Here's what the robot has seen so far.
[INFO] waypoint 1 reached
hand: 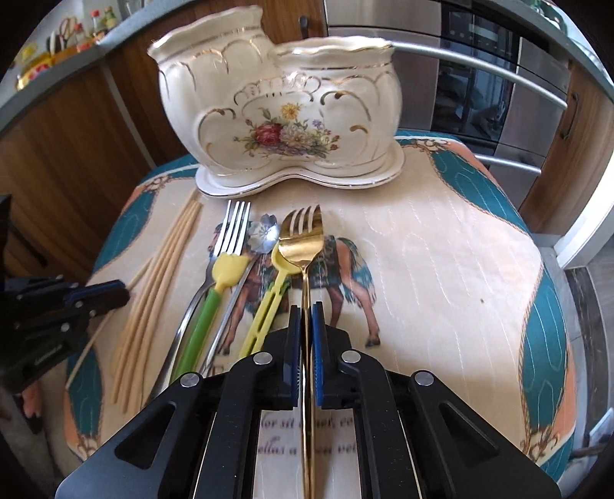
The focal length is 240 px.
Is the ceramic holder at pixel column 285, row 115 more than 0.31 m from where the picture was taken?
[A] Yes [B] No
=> B
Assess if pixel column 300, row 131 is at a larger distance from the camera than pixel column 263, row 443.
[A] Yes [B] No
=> A
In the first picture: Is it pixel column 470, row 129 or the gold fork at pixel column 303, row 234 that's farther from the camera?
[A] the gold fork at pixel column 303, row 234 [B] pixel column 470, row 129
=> B
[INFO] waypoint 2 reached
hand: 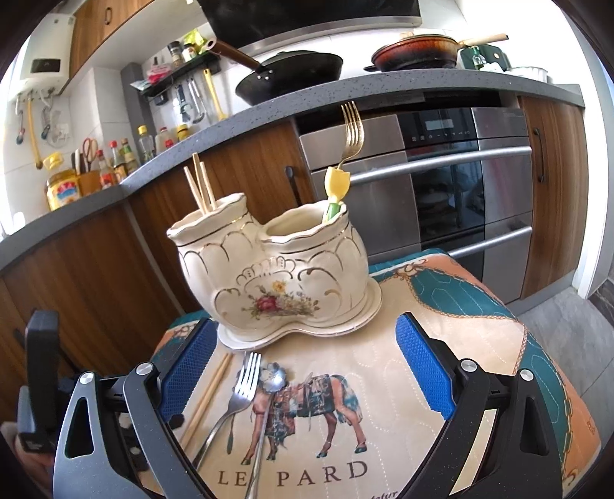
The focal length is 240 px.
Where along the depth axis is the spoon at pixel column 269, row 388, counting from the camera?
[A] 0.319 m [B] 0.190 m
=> B
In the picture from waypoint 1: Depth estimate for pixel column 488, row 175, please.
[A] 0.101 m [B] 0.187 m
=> B
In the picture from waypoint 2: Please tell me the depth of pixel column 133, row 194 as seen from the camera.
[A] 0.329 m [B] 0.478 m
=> B
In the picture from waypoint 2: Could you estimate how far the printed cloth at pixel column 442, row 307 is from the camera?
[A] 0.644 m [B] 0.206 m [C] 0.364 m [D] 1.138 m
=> B
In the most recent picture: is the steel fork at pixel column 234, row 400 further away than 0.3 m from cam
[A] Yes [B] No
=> B
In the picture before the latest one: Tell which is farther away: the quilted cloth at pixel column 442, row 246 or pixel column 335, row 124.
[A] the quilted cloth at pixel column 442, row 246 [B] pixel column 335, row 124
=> A
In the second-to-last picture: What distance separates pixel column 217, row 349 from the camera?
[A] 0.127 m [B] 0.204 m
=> A
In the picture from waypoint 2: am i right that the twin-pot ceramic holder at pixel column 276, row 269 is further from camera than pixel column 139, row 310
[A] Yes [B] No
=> B
